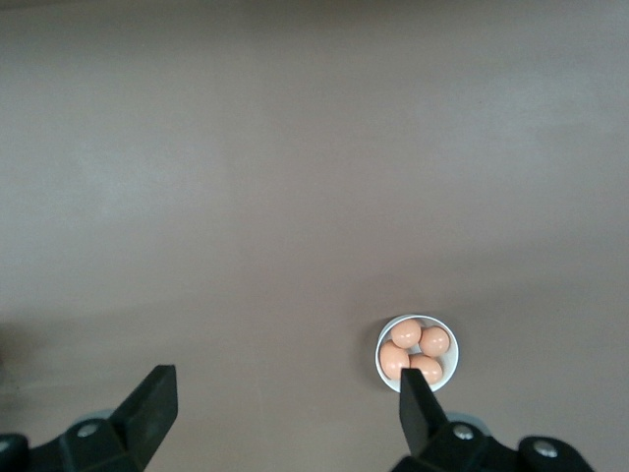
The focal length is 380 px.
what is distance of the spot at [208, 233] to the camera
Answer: about 21.8 inches
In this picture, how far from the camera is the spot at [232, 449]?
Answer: about 23.3 inches
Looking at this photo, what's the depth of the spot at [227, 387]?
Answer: about 22.8 inches
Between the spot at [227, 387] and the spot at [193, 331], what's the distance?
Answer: about 4.0 inches
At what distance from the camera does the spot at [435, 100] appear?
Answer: about 21.3 inches
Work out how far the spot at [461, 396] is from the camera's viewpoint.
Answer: about 23.1 inches
